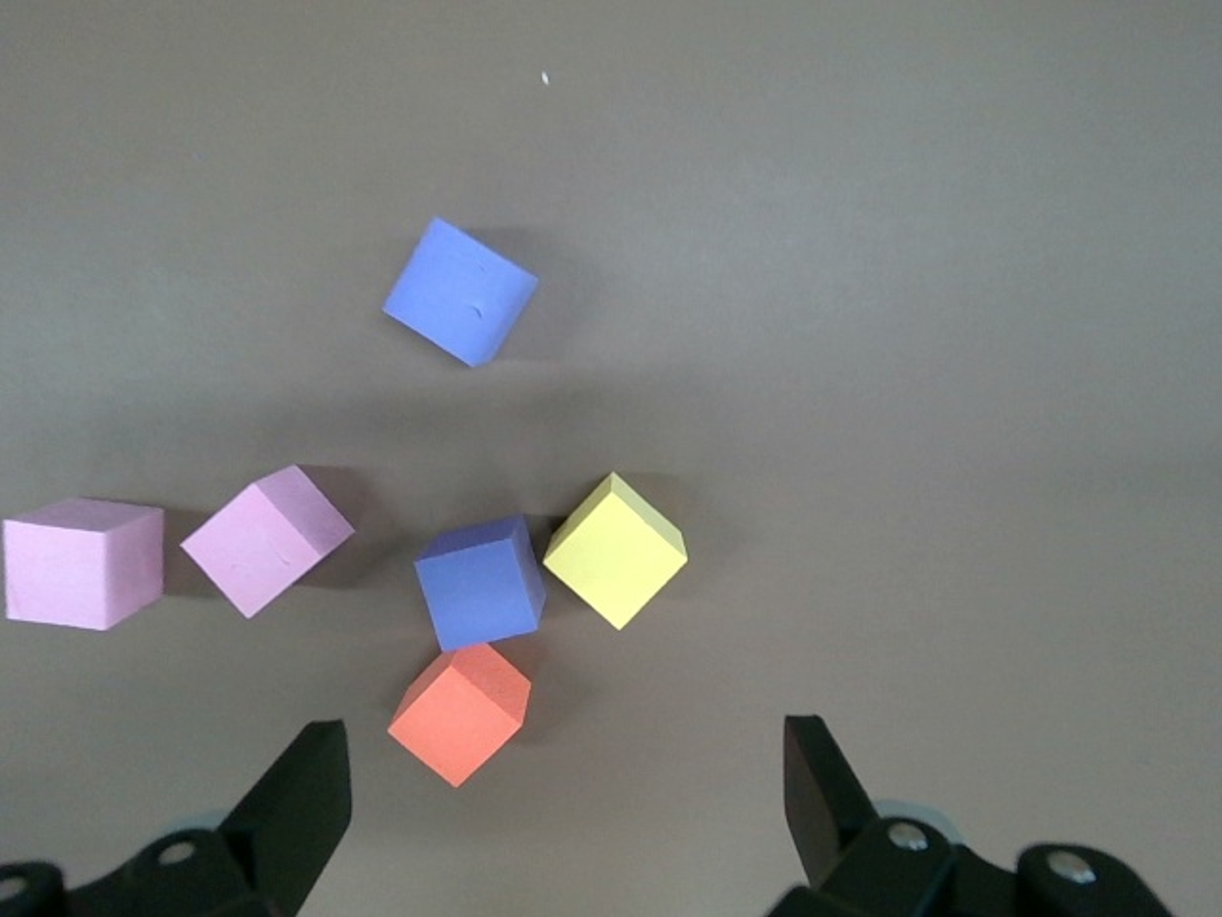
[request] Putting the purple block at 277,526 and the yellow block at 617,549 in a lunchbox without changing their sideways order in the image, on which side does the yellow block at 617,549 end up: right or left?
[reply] Right
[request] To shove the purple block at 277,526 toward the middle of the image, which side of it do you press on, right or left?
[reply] Left
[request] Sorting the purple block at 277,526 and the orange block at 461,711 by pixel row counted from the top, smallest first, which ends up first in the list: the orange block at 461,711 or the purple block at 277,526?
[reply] The purple block
